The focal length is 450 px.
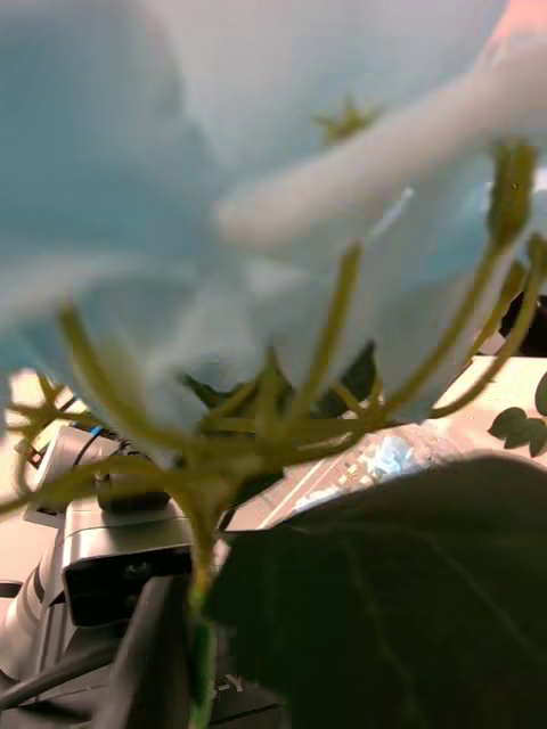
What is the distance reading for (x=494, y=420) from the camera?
25.86 inches

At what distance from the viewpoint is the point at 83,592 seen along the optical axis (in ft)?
0.614

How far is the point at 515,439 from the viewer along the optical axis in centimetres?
59.5

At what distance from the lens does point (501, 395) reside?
0.703m

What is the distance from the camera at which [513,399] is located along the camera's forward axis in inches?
26.43
